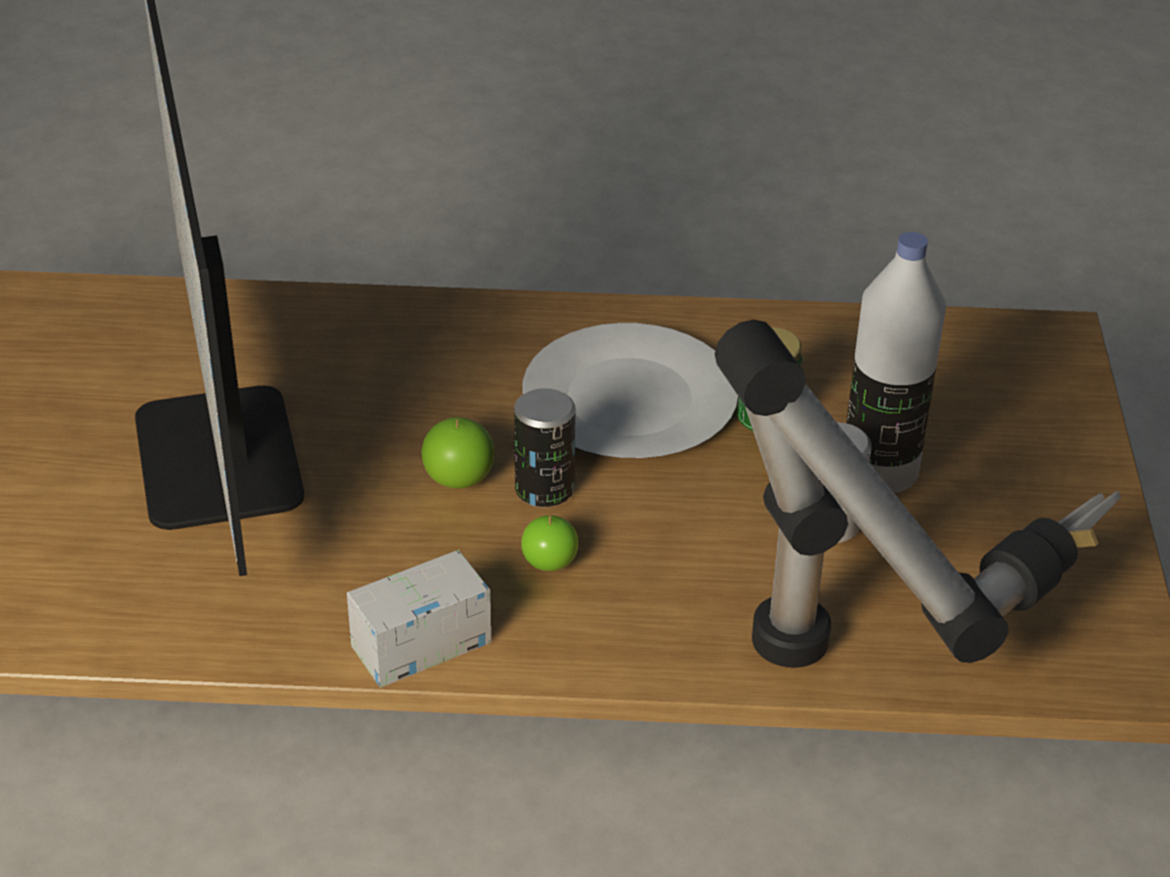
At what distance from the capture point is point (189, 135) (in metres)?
4.172

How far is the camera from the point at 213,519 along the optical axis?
2167 mm

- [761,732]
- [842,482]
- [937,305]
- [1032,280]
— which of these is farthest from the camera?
[1032,280]

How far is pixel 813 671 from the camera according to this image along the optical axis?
201.9 centimetres

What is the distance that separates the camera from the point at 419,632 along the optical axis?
197.6cm

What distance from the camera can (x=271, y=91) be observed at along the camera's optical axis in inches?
169.93

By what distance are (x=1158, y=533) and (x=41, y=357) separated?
183.9 cm

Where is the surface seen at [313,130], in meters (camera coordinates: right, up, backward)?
(-0.569, 0.647, -4.197)

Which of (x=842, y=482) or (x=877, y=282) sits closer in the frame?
(x=842, y=482)

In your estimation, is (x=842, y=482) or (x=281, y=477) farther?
(x=281, y=477)

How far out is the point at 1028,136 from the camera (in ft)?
13.850

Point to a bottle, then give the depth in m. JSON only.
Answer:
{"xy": [897, 362], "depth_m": 2.109}

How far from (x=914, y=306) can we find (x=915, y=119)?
2.290 metres

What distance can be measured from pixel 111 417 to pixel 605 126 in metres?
2.106

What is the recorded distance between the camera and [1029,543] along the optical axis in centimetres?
197.8

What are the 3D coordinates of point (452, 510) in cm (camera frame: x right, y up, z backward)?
(-14.5, -7.9, -219.6)

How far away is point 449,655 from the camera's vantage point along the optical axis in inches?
79.51

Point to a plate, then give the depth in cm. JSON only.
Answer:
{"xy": [636, 388], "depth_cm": 235.8}

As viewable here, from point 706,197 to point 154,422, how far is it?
1.944m
